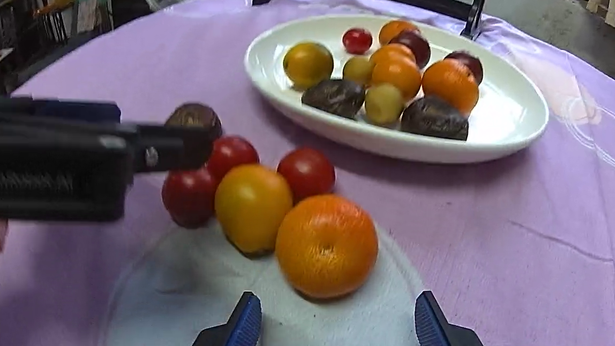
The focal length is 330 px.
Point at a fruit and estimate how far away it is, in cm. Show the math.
Pixel: (327, 247)
Endpoints: (301, 292), (351, 202)
Apparent size = √((351 − 301)² + (292 − 202)²) = 103 px
Actual size ≈ 4.3 cm
Depth = focal length × actual size ÷ apparent size = 330 × 4.3 ÷ 103 = 13.8 cm
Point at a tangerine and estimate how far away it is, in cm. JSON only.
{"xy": [449, 80], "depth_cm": 21.4}
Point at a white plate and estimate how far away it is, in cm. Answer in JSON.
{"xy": [508, 116], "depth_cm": 24.7}
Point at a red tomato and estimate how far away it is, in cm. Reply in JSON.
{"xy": [309, 175], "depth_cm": 16.5}
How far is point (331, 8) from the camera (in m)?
0.423
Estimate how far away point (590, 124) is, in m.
0.277
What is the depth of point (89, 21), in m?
1.182
